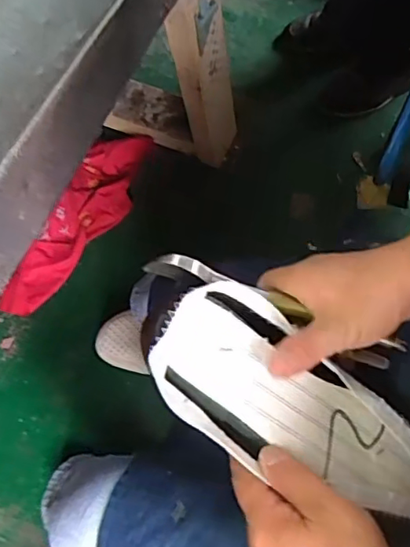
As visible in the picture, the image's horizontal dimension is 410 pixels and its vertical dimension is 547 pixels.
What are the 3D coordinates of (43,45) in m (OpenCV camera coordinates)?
(-0.118, -0.169, 0.423)

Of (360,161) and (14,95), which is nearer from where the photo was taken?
(14,95)

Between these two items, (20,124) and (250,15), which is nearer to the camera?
(20,124)

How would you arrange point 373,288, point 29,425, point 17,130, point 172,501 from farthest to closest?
point 29,425 → point 172,501 → point 17,130 → point 373,288

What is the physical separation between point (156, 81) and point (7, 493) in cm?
88.5

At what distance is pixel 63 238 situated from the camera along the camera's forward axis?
1.16m

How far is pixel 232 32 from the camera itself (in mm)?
1321

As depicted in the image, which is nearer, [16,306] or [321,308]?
[321,308]

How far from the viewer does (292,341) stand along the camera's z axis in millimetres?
367

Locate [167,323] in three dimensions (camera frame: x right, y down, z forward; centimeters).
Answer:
(-2.4, 3.3, 37.9)

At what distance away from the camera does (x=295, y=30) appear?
48.90 inches

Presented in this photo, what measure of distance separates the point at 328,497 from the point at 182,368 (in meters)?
0.12

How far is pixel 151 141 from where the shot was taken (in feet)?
3.76

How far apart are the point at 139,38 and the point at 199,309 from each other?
226 millimetres

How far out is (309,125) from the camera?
3.836 feet

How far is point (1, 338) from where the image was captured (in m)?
1.11

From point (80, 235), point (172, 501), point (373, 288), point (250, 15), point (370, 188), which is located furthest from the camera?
point (250, 15)

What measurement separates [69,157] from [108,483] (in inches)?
10.21

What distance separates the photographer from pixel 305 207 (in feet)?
3.86

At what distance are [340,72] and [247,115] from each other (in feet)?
0.88

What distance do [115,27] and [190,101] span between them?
0.55 meters

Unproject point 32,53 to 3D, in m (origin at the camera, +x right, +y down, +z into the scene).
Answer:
(-0.125, -0.161, 0.420)

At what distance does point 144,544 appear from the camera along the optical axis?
43.4 centimetres
